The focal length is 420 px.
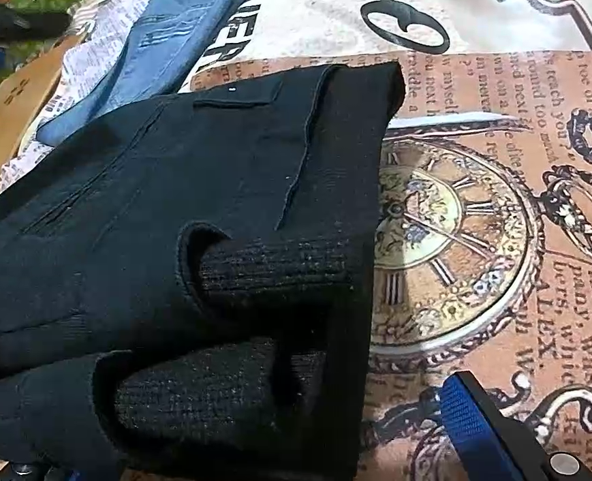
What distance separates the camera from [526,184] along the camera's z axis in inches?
6.83

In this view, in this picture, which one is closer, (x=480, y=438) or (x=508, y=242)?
(x=480, y=438)

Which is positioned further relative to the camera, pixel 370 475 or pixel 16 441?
pixel 370 475

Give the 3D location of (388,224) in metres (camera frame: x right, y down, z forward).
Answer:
(0.038, -0.007, 0.172)

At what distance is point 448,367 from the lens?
0.399 feet

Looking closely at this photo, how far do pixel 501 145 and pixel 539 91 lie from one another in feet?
0.172

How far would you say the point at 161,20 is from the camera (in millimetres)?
455

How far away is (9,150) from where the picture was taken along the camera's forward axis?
0.560 metres

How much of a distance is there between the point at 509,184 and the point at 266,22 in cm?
21.5

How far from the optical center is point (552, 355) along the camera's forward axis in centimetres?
11.5

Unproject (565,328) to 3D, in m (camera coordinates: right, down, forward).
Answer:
(0.093, 0.029, 0.121)

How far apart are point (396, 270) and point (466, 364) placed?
1.80 inches

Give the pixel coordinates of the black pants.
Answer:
[169, 254]

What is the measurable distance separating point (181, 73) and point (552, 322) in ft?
1.091

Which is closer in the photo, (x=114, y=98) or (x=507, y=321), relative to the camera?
(x=507, y=321)

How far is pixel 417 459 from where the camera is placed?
0.102m

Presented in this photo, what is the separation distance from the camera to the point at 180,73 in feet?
1.104

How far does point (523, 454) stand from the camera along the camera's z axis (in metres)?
0.069
